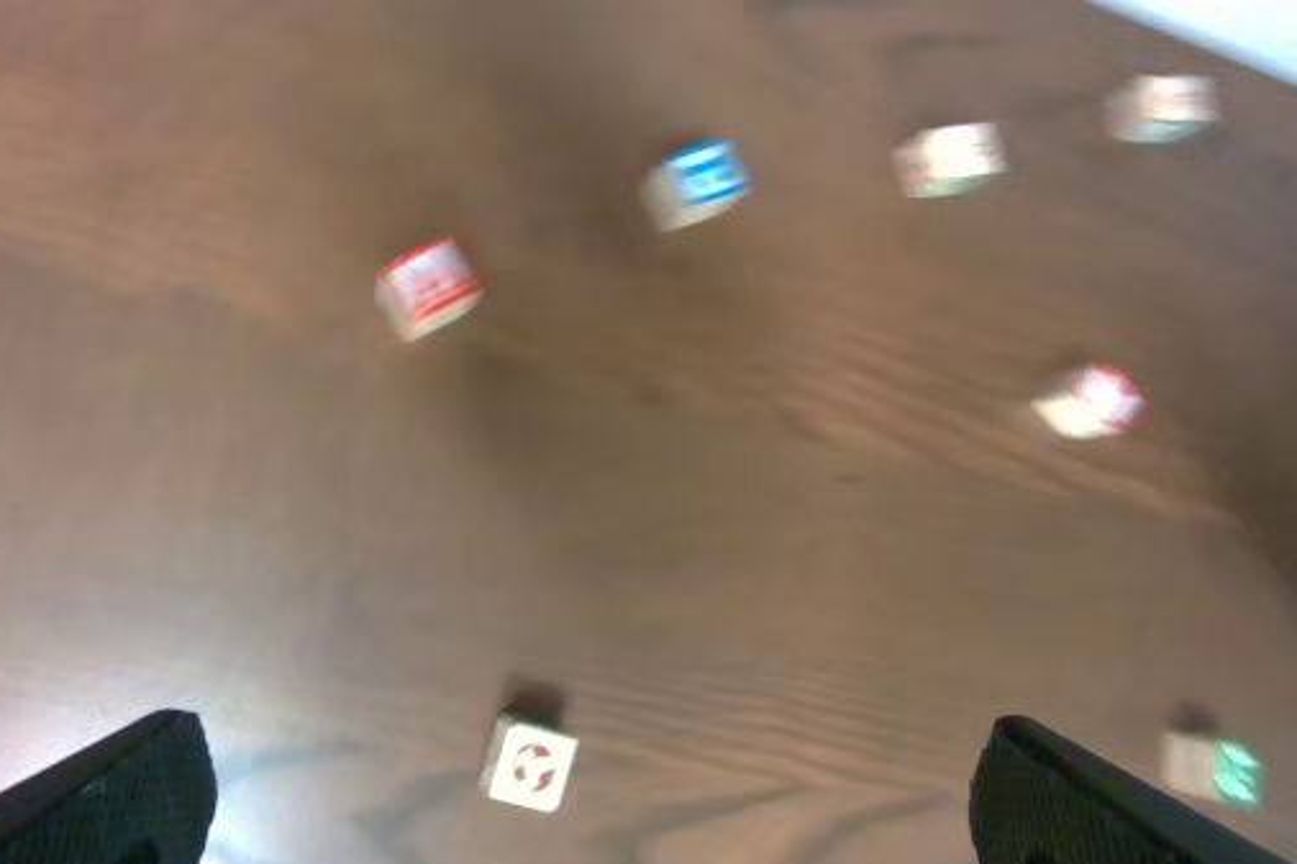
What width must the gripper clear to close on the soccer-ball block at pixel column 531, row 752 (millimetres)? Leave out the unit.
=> 37
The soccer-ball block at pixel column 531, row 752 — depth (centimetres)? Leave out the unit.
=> 35.7
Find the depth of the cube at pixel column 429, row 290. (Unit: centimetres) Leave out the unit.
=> 37.2
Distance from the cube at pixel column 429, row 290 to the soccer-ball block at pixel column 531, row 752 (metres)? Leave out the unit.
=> 0.207
